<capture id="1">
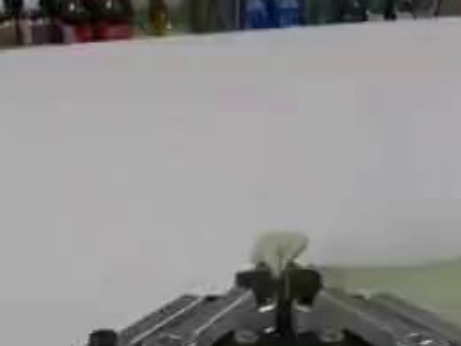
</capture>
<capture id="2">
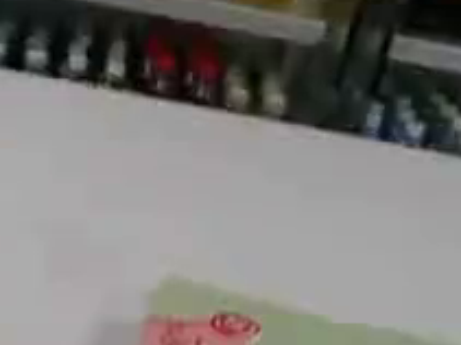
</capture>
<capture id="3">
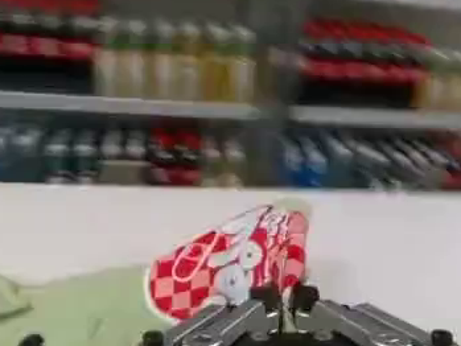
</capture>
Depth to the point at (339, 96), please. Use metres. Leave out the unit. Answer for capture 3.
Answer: 1.328
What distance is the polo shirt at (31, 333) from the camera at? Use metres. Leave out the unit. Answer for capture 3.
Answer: 0.315
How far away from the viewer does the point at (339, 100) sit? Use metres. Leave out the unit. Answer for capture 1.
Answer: 0.453
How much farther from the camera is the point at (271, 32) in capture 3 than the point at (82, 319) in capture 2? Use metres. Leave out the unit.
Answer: 0.863
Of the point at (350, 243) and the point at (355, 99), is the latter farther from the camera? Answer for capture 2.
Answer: Yep.
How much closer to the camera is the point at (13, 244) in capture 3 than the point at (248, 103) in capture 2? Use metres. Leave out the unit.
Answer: 0.925
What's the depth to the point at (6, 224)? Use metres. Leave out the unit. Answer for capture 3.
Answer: 0.451
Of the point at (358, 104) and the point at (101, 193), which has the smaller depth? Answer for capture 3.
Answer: point at (101, 193)
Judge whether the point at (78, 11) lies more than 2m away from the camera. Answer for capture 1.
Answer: Nope.
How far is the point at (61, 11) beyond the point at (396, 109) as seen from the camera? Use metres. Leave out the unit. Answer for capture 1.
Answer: 0.751
